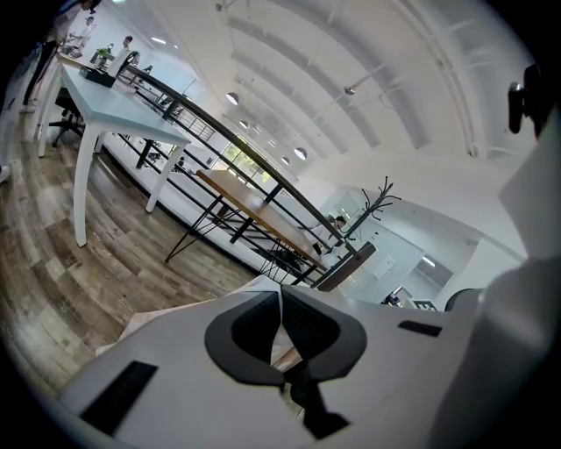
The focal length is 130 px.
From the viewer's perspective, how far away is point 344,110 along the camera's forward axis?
8.553 ft

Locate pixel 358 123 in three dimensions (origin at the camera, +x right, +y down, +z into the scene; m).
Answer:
(2.002, -2.605, 2.671)

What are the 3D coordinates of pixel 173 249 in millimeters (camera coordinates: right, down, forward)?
(-770, 189, 794)

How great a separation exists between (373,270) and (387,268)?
39.5 centimetres

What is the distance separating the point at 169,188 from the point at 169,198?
0.681 feet

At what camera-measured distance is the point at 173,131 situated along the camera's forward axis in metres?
0.67

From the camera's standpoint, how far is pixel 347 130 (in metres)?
3.14

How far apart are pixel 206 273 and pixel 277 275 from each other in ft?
2.71

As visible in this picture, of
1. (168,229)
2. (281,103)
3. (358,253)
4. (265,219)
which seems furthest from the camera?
(281,103)

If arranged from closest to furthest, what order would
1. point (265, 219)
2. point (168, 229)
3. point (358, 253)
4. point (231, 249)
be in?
1. point (265, 219)
2. point (168, 229)
3. point (231, 249)
4. point (358, 253)

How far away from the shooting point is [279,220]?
3.167 ft

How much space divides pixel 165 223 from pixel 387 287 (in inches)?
174.73

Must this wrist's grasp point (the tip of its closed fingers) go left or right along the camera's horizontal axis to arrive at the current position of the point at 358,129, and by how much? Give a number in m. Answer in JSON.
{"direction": "right", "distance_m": 2.078}

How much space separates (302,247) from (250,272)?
849 mm

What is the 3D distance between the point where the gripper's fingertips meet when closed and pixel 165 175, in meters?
1.27

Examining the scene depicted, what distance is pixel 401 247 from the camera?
279.7 cm

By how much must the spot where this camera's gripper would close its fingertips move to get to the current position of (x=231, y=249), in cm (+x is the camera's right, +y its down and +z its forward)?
(-54.0, 23.1, 126.3)

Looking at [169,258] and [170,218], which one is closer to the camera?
[169,258]

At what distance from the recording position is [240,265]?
4.571ft

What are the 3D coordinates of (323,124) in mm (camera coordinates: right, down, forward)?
(1363, -3194, 3618)

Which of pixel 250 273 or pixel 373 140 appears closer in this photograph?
pixel 250 273

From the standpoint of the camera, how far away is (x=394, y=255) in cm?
286.4

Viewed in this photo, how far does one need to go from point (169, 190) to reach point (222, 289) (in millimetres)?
1256

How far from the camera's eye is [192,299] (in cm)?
73.2

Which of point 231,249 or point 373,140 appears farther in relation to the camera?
point 373,140

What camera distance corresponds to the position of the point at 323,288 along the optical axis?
80.32 inches

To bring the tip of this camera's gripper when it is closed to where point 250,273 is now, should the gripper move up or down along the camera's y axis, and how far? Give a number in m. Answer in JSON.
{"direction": "down", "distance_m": 0.503}
